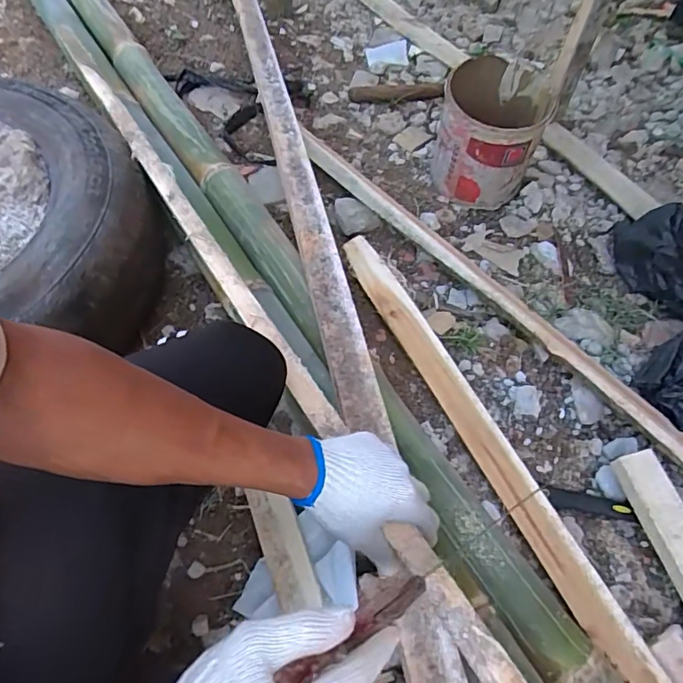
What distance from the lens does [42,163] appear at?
0.70 meters

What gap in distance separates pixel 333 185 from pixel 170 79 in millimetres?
429

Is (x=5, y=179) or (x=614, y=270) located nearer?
(x=5, y=179)

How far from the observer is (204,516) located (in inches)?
24.81

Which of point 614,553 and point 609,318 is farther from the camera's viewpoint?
point 609,318

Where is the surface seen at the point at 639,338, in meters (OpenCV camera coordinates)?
(0.470, -0.005, 0.794)

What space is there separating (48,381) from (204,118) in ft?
2.81

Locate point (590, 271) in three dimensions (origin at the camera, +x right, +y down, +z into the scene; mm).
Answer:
(436, -122, 881)

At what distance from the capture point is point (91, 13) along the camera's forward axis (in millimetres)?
1061

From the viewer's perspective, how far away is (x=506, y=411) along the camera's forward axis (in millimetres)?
720

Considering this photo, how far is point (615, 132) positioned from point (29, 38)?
1.31 metres

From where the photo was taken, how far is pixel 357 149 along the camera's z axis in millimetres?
1007

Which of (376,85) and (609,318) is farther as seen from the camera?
(376,85)

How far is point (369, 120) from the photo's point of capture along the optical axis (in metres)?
1.06

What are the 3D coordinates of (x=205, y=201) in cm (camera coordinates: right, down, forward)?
(-22.5, -23.2, 83.4)

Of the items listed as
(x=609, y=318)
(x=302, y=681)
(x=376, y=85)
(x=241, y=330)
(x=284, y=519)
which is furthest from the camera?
(x=376, y=85)

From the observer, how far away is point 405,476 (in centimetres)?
44.8

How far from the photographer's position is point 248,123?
101.0cm

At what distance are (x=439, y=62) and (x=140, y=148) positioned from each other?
2.455 ft

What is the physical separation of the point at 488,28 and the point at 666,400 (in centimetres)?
106.5

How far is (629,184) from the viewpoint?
39.11 inches

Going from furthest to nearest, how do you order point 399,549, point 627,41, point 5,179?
point 627,41 > point 5,179 > point 399,549

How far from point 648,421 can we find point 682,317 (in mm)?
241
